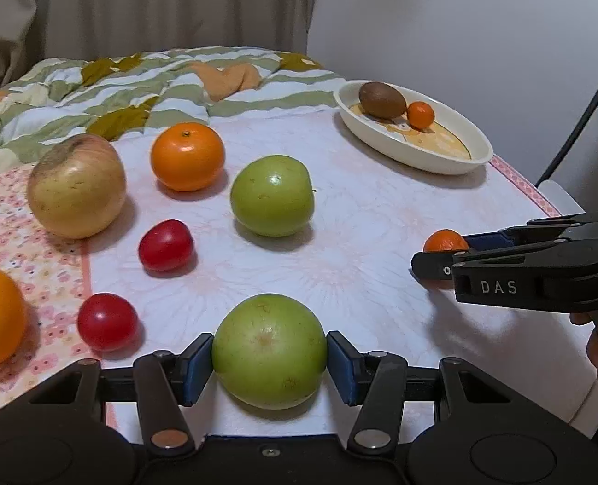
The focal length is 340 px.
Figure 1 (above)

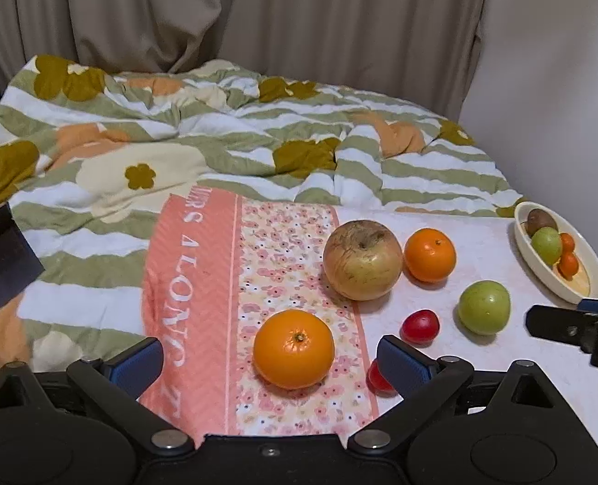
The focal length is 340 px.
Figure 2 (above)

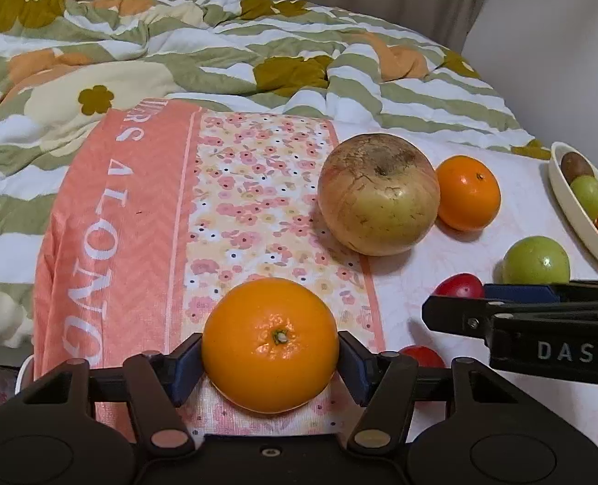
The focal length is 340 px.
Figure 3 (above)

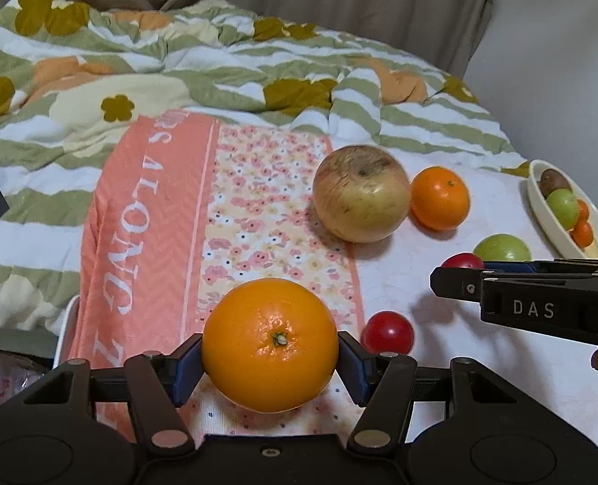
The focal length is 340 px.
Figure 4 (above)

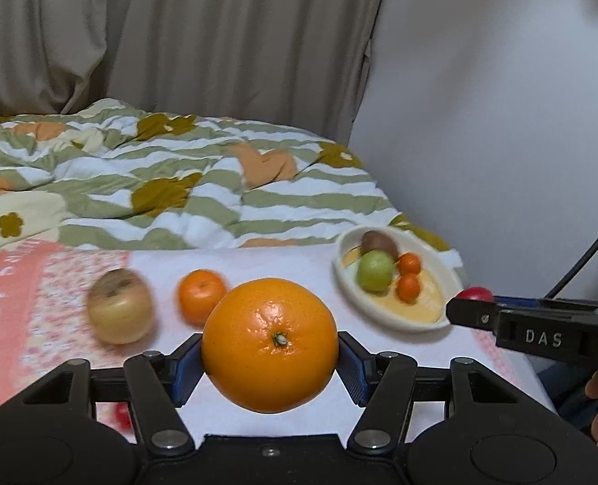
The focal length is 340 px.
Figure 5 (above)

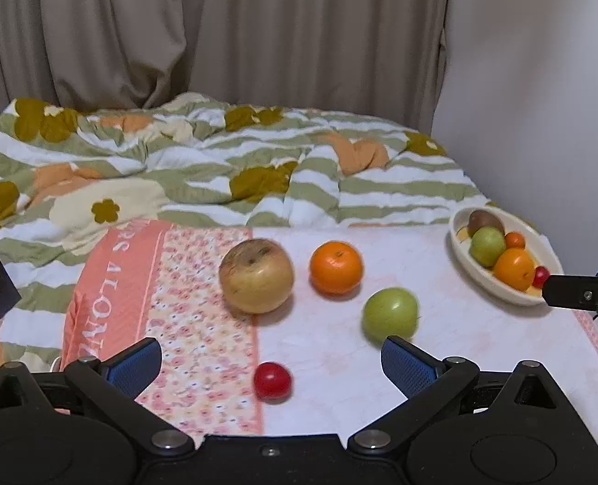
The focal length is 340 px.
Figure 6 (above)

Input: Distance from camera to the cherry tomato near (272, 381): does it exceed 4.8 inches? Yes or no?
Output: Yes
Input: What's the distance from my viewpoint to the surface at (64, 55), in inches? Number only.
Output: 38
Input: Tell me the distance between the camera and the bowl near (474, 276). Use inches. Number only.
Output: 15
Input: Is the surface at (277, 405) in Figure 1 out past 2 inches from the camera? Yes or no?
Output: Yes
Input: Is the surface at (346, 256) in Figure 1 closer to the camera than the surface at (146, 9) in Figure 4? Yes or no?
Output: Yes
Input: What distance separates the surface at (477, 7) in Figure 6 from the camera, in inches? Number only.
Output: 38
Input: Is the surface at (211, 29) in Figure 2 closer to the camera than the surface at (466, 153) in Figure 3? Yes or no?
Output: No
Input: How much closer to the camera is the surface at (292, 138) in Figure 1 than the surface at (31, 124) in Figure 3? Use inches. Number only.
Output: 4
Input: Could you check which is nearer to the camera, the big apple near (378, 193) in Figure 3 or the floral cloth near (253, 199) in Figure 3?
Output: big apple
